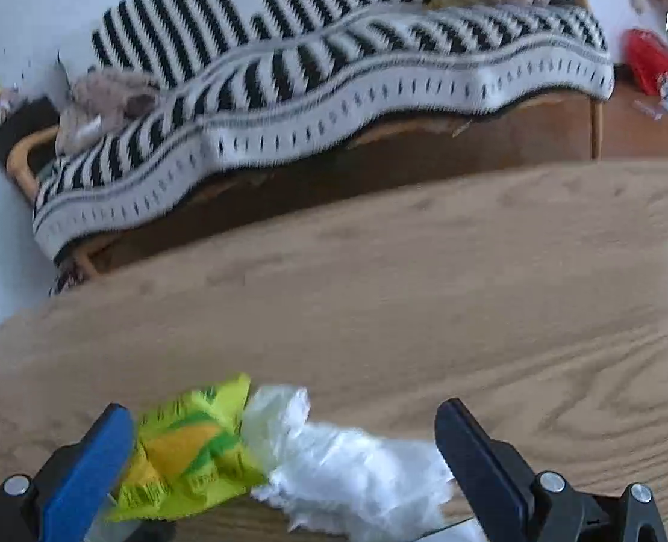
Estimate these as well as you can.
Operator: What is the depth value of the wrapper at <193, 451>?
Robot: It's 5.4 in away.
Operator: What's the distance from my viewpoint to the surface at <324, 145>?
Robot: 30.3 in.
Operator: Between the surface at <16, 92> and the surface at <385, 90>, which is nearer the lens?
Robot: I'd say the surface at <385, 90>.
